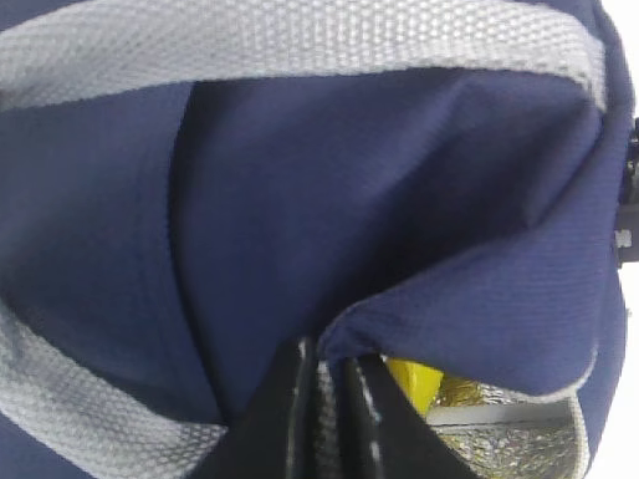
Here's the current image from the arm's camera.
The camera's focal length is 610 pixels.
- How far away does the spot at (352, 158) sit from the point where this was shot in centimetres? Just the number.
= 11.6
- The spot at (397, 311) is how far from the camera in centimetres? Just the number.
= 11.3
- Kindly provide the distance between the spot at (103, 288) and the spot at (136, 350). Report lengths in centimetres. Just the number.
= 1.5
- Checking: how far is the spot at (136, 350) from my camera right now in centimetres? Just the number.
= 12.8
